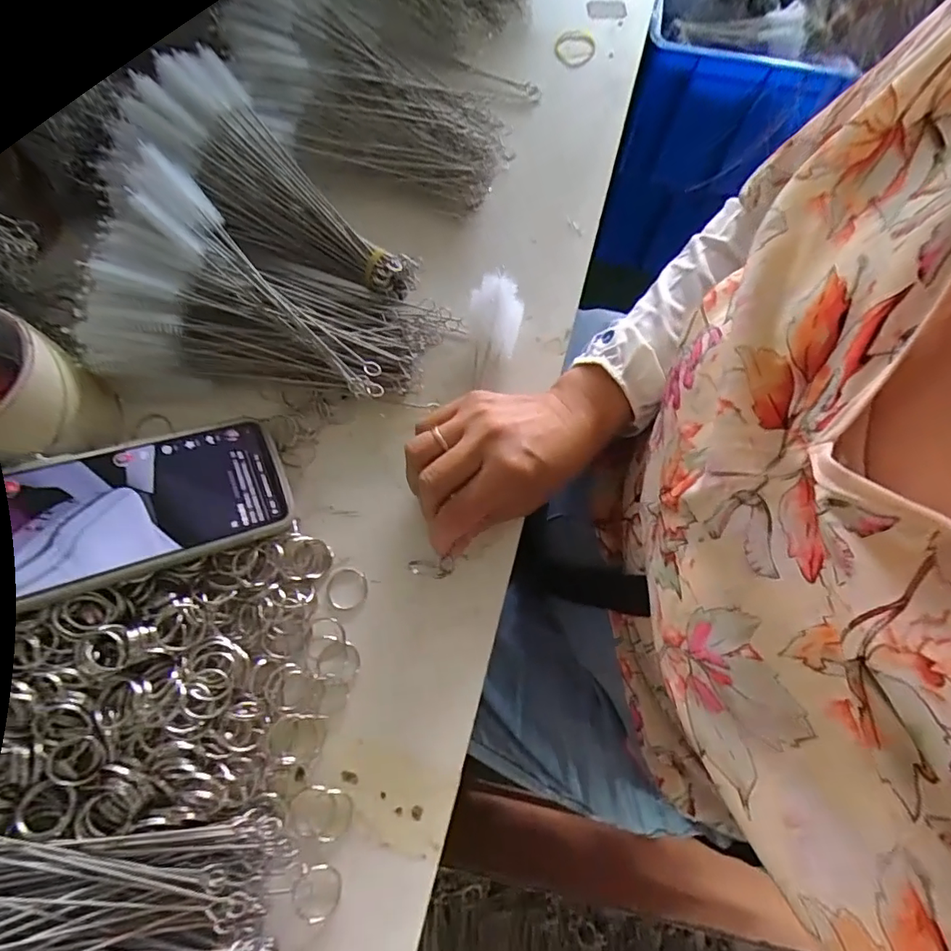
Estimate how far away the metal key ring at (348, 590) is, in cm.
32.6
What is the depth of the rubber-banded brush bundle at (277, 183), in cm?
36.8
